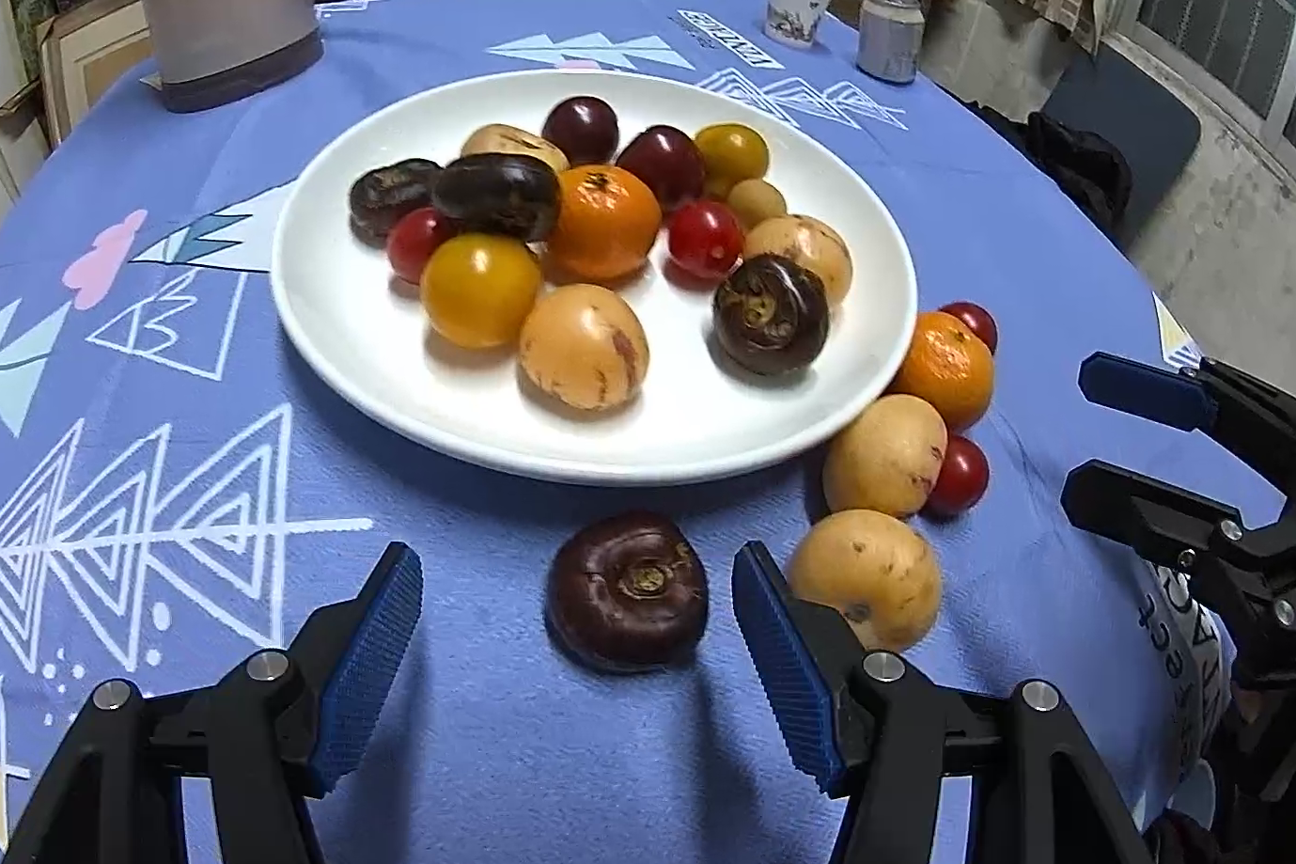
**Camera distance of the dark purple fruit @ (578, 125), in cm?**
~24.1 cm

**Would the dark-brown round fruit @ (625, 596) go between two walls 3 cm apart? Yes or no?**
no

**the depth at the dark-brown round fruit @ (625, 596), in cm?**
~13.5 cm

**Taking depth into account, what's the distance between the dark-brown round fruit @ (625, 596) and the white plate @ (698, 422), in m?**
~0.069 m

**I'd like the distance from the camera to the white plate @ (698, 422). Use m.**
~0.183 m

